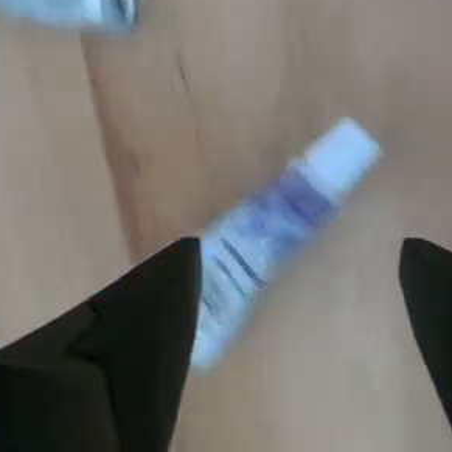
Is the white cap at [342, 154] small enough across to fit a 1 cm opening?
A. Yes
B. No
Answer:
B. No
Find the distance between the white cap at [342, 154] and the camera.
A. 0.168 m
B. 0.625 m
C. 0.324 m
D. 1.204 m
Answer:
A. 0.168 m
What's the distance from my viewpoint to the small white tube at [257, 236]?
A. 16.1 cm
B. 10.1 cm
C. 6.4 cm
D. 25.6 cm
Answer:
A. 16.1 cm
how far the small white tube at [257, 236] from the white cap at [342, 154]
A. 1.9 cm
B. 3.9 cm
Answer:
B. 3.9 cm
